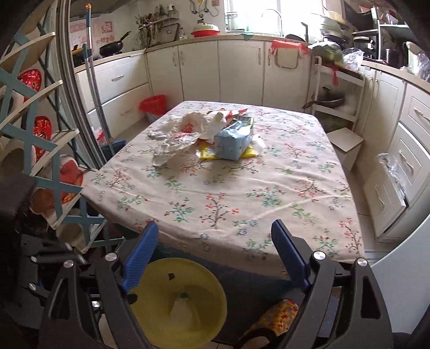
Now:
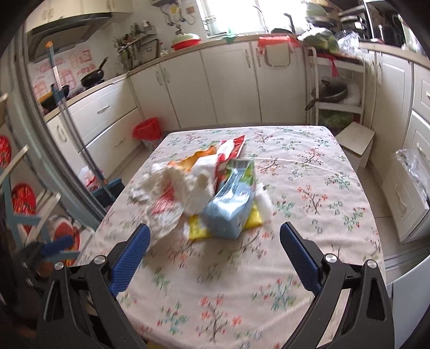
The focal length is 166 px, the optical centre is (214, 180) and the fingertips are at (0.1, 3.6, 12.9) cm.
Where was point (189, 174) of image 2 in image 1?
[207, 115]
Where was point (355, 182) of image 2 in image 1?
[330, 149]
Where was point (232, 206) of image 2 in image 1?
[237, 134]
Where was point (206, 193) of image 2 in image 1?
[220, 125]
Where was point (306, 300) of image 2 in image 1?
[290, 204]
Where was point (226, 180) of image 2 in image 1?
[232, 124]
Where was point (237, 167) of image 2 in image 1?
[241, 120]
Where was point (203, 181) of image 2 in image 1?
[219, 116]
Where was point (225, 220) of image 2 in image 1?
[232, 137]
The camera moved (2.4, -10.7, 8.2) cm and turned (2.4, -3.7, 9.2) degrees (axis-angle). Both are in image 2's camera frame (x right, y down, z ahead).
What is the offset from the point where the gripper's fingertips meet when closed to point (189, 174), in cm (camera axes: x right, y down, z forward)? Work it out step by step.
Match in image 1: (207, 115)
Lens distortion: too large to triangulate
Depth: about 24.3 cm
Right of the camera = (x - centre x) * depth / focal length = (189 - 214) * 24.3 / 166 = -3.7 cm
Down from the camera = (y - centre y) * depth / focal length = (174 - 180) * 24.3 / 166 = -0.9 cm
Offset = (right, down, depth) - fingertips = (-3.7, -0.9, 24.3) - (0.1, 3.6, 12.9) = (-3.8, -4.5, 11.4) cm
Is that point where the fingertips would close? no
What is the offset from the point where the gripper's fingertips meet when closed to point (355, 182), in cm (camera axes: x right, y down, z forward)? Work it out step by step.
Match in image 1: (330, 149)
Lens distortion: too large to triangulate
Depth: about 21.7 cm
Right of the camera: about 25.3 cm
Down from the camera: about 0.5 cm
Offset = (right, down, depth) - fingertips = (25.3, 0.5, 21.7) - (0.1, 3.6, 12.9) = (25.2, -3.1, 8.8) cm
Is that point where the fingertips would close? no
